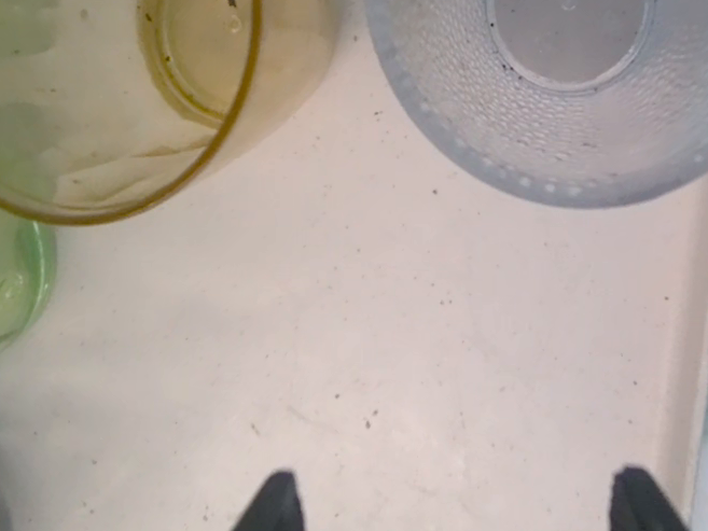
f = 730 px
[request] What's the distance to the bare tray at (368, 366) from the camera position, in centimeters? Reply in plain English.
[reply] Depth: 21.9 centimetres.
[request] How much distance separates the camera from pixel (332, 183), in centimeters? Reply in plain English.
[reply] It's 20.9 centimetres away.
[request] Compute the norm of the vector from pixel (227, 266) to pixel (57, 425). Give it in centimeters. Reply in plain English.
[reply] They're about 7.4 centimetres apart.
[request] Where along the depth axis is pixel (227, 266), counting from the camera, in centimeters? Reply in plain English.
[reply] The depth is 22.3 centimetres.
[request] Which is farther away in this picture, pixel (40, 404) or pixel (508, 451)? Reply in plain English.
[reply] Pixel (40, 404) is farther.
